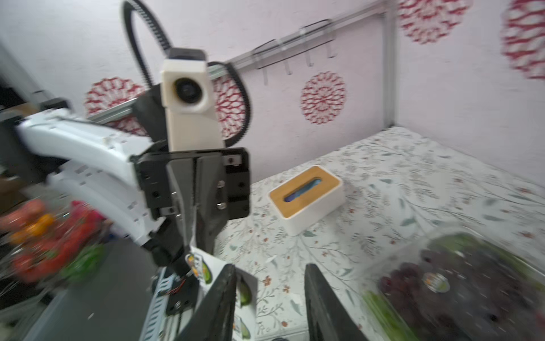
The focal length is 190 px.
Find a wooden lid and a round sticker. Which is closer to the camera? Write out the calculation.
Wooden lid: pixel (306, 194), depth ≈ 48.5 cm
Round sticker: pixel (433, 282), depth ≈ 24.3 cm
Depths: 24.3 < 48.5
Closer: round sticker
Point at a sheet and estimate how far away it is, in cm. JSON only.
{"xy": [200, 266], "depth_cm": 10.2}
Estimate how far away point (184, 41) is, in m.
0.541
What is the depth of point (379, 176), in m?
0.538
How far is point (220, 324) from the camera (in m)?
0.070
